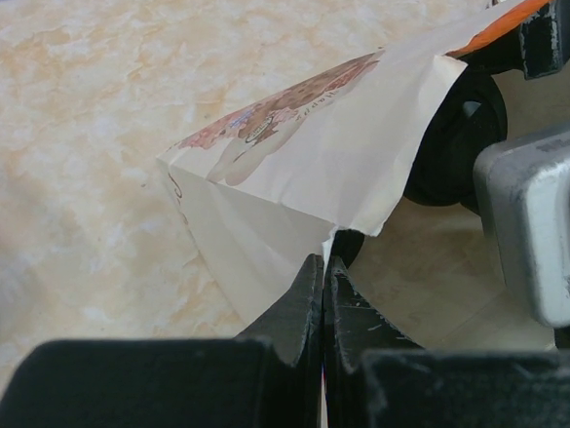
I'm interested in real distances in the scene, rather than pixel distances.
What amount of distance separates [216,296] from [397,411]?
352 mm

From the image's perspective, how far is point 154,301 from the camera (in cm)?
36.7

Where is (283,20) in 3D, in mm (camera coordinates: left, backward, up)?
(2, -529, 242)

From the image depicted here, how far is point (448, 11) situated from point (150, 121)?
1.388 feet

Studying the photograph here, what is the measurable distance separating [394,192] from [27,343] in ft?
1.14

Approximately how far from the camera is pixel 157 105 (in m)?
0.46

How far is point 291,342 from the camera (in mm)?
77

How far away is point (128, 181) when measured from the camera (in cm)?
41.8

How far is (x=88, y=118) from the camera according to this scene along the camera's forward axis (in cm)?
44.8

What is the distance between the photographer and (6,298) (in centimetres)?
36.4

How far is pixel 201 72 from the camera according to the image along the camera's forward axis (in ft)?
1.59

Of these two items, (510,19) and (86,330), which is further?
(86,330)

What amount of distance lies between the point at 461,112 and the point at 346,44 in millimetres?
322

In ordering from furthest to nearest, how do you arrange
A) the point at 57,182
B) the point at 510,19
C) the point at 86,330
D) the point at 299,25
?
the point at 299,25, the point at 57,182, the point at 86,330, the point at 510,19

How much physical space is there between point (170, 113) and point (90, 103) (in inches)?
3.22

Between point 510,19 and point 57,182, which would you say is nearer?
point 510,19

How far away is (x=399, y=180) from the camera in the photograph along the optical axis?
0.380 ft

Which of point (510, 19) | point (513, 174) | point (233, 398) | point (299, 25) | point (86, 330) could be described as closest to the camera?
point (233, 398)

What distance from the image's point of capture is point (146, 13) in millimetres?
521

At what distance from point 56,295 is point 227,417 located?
15.25 inches

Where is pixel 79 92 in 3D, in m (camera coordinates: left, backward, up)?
(0.215, -0.461, 0.128)

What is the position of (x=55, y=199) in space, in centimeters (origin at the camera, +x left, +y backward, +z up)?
(21.0, -40.6, 1.3)

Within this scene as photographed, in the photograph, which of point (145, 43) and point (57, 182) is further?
point (145, 43)
